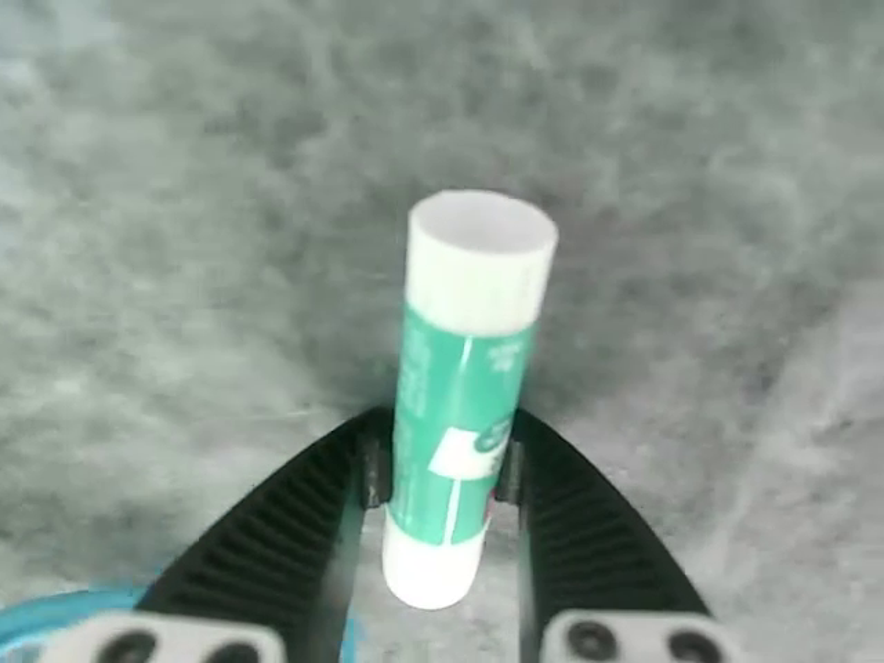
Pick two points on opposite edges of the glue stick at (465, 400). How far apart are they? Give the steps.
Physical span ~ 2.1 cm
Edge pixels: (396, 395), (516, 404)
Apparent span = sqrt((516 - 396)**2 + (404 - 395)**2) = 120 px
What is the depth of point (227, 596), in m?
0.083
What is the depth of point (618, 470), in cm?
13.5
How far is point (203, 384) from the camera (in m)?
0.112
